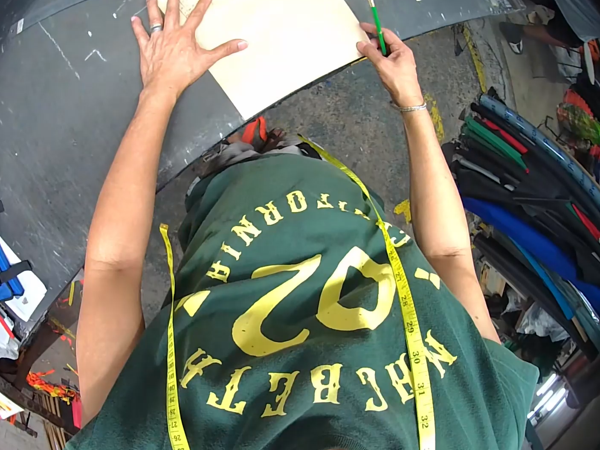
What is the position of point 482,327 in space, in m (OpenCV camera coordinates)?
(0.206, 0.107, 0.222)

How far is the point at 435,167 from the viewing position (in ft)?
1.102

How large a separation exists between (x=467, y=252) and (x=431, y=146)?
160 mm

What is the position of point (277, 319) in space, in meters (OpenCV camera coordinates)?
(-0.019, 0.080, 0.214)

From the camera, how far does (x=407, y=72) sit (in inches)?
12.92

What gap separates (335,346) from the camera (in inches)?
6.15

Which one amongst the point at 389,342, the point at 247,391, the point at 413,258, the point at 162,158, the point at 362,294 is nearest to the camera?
the point at 247,391

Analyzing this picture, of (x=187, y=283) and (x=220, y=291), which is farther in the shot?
(x=187, y=283)

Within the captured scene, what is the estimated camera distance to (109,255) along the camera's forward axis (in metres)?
0.231

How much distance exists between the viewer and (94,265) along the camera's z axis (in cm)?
21.7

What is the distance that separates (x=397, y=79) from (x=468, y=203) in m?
2.010

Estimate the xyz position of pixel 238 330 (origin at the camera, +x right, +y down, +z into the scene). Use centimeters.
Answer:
(-4.9, 8.5, 19.5)

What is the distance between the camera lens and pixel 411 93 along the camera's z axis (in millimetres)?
335

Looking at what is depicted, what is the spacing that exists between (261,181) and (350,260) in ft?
0.433

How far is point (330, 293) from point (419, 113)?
0.292m

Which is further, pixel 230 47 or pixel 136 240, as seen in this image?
pixel 230 47

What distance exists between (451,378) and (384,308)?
85 mm

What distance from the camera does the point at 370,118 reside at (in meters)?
1.352

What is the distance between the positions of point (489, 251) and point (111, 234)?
106.13 inches

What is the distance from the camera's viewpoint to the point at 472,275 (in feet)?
0.948

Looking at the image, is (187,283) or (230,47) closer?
(187,283)

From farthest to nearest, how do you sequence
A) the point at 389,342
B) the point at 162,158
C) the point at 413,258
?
the point at 162,158, the point at 413,258, the point at 389,342

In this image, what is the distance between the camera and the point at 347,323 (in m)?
0.186
